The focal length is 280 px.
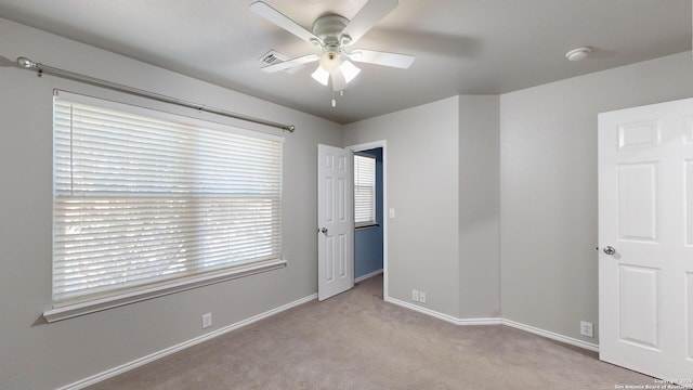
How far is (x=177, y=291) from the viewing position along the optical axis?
2443mm

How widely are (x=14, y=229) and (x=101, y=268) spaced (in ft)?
1.72

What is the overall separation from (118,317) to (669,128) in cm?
426

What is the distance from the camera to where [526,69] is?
2.40 meters

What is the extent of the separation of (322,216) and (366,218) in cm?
143

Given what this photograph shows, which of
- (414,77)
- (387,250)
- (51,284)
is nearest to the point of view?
(51,284)

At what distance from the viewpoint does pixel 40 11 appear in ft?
5.39

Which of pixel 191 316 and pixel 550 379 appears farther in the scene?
pixel 191 316

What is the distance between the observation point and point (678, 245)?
1991 mm

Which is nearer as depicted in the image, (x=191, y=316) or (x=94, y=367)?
(x=94, y=367)

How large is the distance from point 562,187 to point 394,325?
2090 mm

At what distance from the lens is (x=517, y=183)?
2871 millimetres

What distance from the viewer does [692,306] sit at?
6.36ft

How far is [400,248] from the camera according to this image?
138 inches

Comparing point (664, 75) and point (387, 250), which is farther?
point (387, 250)

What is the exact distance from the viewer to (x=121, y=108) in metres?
2.15

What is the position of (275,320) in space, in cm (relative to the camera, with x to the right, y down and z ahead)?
(-77, 135, 304)

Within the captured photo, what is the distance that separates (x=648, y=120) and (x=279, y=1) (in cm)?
270

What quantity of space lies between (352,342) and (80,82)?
2943 millimetres

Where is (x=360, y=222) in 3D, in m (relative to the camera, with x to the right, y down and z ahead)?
(0.23, 0.47, 4.79)

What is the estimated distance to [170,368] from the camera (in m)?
2.19

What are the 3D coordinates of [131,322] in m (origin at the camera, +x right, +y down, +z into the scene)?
(-1.67, 0.99, 2.19)

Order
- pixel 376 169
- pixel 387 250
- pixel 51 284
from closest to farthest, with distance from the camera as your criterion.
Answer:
pixel 51 284 < pixel 387 250 < pixel 376 169
